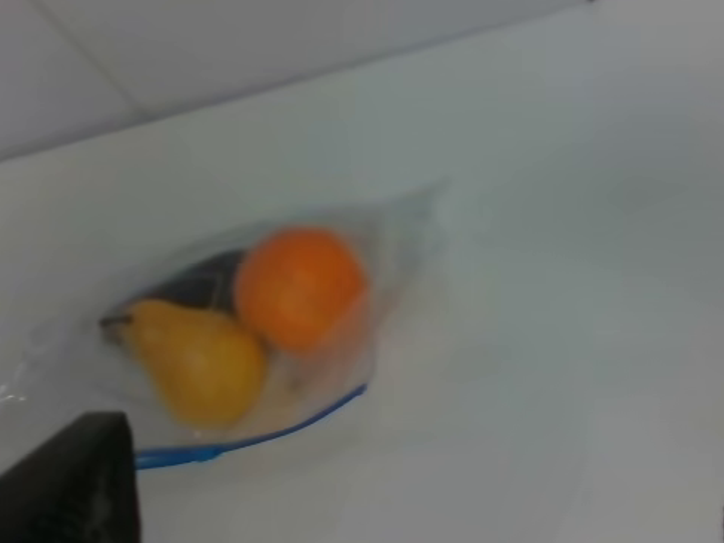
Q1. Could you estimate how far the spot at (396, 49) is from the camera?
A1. It's about 26.1 inches away.

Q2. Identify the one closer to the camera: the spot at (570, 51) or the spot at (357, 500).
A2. Pretty sure it's the spot at (357, 500).

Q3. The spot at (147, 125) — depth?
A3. Roughly 30.5 inches from the viewpoint.

